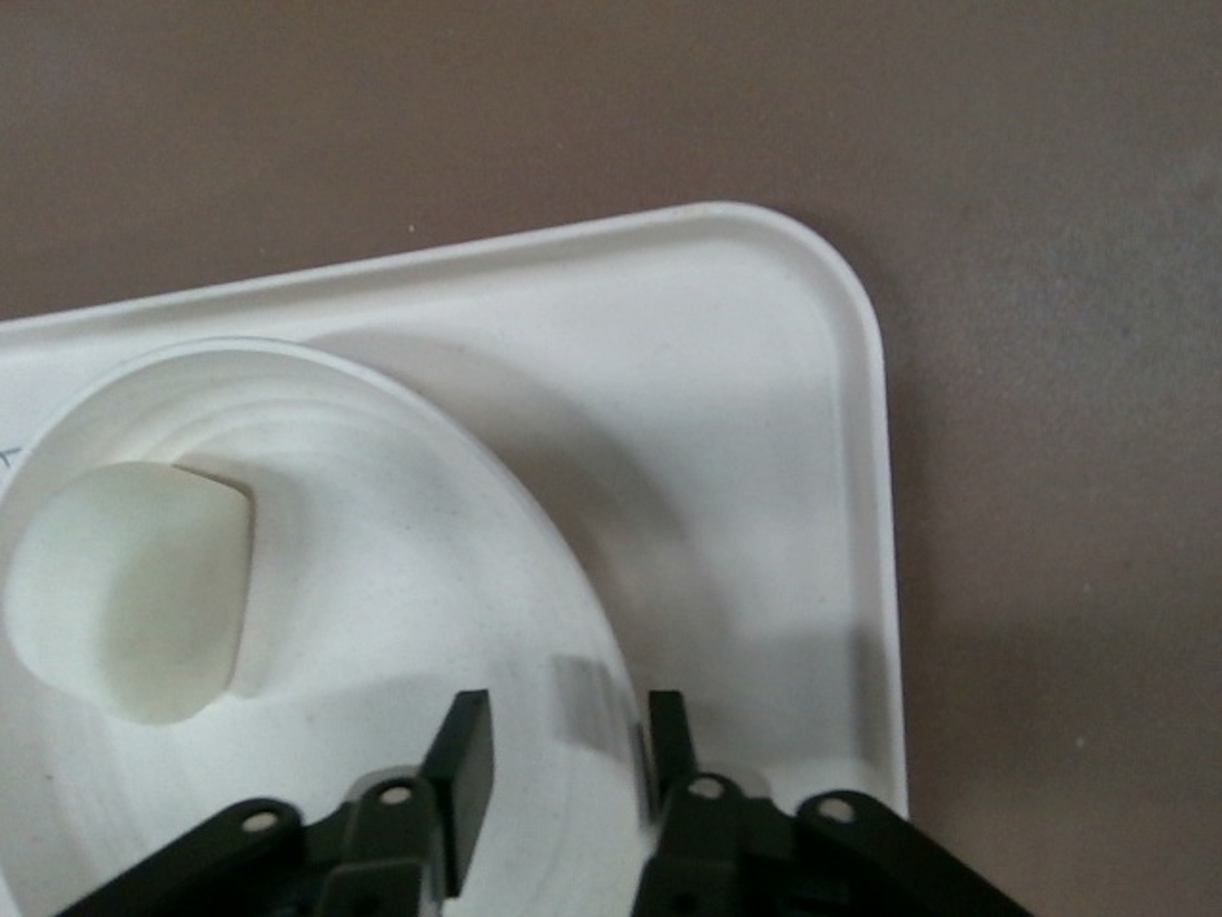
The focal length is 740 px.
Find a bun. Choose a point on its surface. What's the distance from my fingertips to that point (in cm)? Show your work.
Where the fingertips would meet: pixel (567, 730), depth ≈ 16.4 cm
Bun: pixel (123, 593), depth ≈ 16.3 cm
Ahead = object depth - fingertip depth = 16.3 - 16.4 = -0.1 cm
Right of the fingertips ≈ -9.9 cm
Down from the fingertips ≈ -3.1 cm
Straight-line distance = √(ahead² + right² + down²) = √((-0.1)² + (-9.9)² + (-3.1)²) = 10.4 cm
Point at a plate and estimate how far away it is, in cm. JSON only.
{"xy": [382, 574], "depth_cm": 17.9}
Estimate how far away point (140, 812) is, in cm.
20.9
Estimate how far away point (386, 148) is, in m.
0.181
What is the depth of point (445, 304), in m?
0.172
